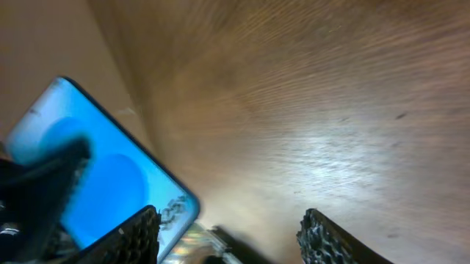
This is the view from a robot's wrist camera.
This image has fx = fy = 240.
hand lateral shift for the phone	7.0 cm left
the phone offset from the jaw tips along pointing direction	5.5 cm
